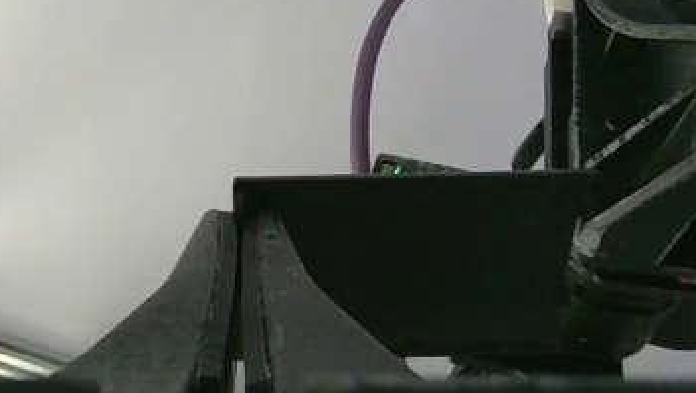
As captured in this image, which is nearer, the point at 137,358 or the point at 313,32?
the point at 137,358

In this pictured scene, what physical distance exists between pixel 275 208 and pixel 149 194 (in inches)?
26.02

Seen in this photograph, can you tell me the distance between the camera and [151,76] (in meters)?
0.733

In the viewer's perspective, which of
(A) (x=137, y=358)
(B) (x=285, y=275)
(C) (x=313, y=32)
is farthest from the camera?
(C) (x=313, y=32)

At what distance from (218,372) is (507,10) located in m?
0.607

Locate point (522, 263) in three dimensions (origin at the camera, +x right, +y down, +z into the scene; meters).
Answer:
(0.031, 0.012, 0.162)

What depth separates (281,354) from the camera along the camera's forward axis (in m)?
0.085

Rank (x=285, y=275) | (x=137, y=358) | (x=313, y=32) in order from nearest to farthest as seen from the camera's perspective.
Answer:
(x=137, y=358) < (x=285, y=275) < (x=313, y=32)

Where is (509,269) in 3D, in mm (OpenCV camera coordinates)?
(29, 13, 162)

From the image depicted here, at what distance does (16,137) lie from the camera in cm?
78.7

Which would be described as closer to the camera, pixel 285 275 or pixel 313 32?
pixel 285 275

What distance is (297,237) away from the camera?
5.93 inches

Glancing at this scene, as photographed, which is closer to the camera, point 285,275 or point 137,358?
point 137,358

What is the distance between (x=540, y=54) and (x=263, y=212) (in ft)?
1.819

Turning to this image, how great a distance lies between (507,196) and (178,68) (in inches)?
23.85

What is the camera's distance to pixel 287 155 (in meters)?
0.742

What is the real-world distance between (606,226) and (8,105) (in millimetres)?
679

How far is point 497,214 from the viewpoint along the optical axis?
15.7 cm

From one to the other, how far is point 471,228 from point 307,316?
6.7 cm

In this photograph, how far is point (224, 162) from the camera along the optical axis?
756 millimetres

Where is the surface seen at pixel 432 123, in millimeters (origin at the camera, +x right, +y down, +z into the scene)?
(65, -60, 700)

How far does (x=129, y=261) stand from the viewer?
32.36 inches

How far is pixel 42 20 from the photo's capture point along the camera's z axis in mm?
731
